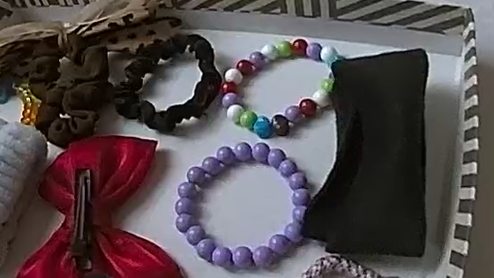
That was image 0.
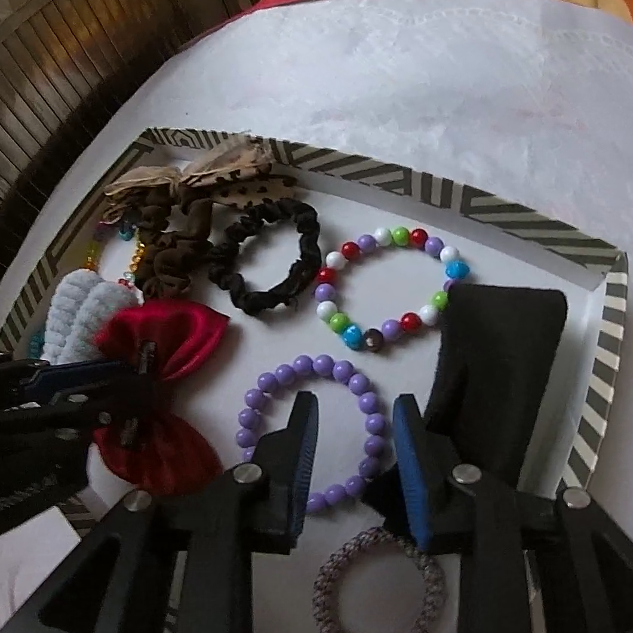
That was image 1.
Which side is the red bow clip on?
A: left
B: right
A

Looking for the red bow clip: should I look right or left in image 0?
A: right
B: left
B

